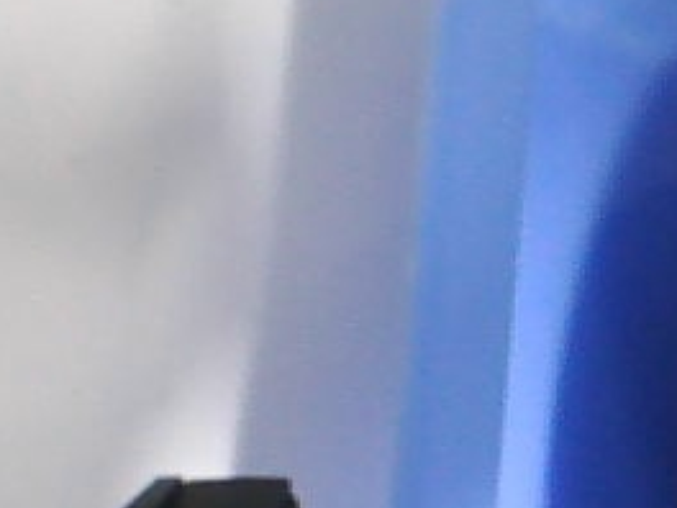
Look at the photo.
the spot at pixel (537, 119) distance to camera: 20.5 centimetres
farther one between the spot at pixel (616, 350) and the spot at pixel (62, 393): the spot at pixel (616, 350)
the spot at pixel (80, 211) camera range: 18.2 centimetres
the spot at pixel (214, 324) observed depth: 18.7 centimetres
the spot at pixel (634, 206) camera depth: 21.1 centimetres
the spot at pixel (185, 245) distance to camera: 18.7 centimetres
